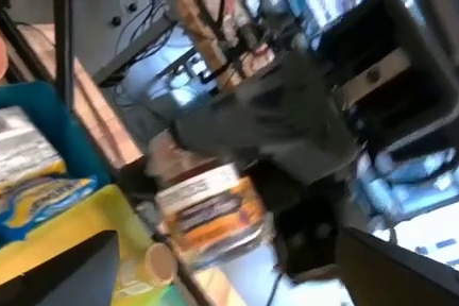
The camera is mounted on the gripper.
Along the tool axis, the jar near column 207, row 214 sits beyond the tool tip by 3 cm.
